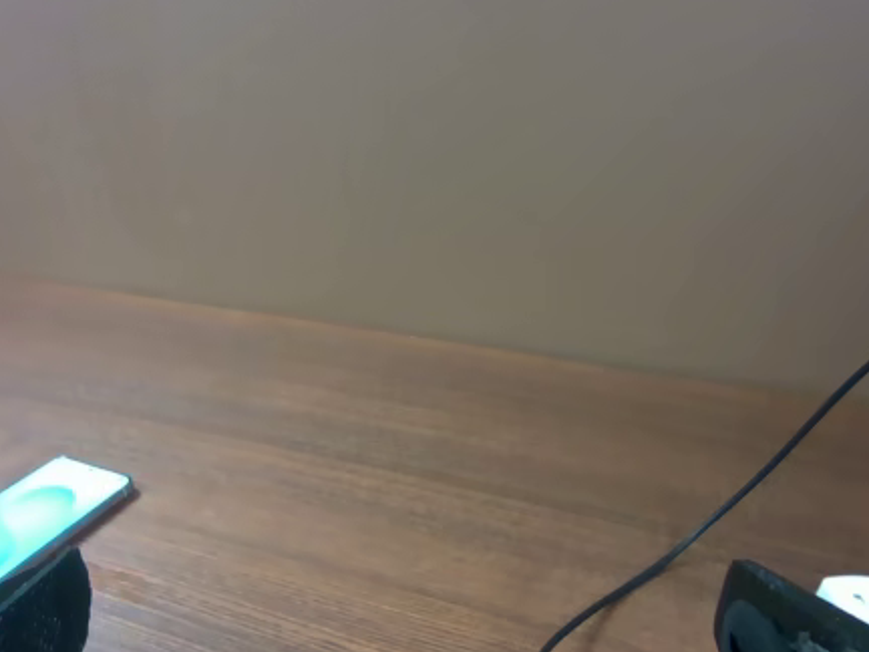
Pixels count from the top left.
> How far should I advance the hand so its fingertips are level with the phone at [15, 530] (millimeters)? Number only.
218
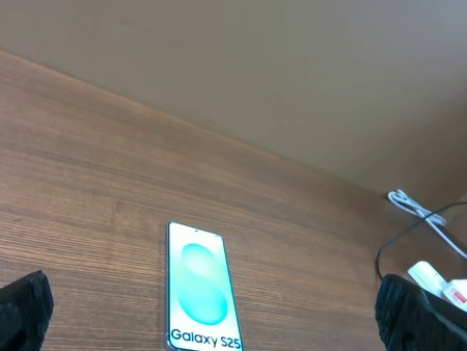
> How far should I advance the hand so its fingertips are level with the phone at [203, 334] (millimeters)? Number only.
122
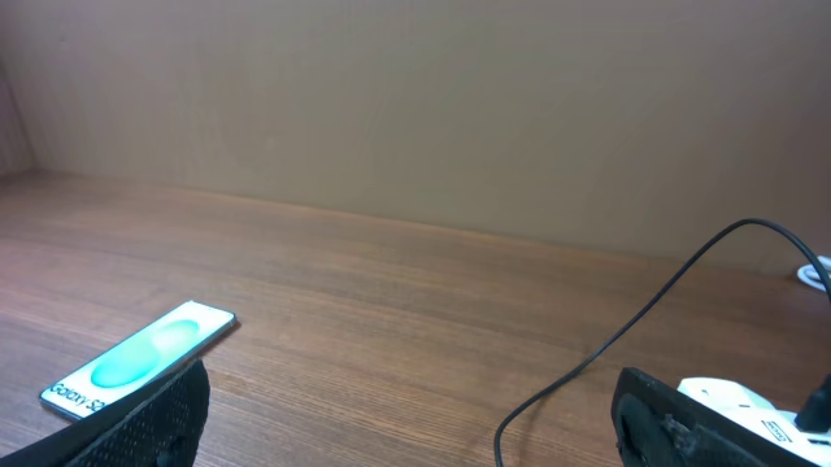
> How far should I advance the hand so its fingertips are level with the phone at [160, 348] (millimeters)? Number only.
218
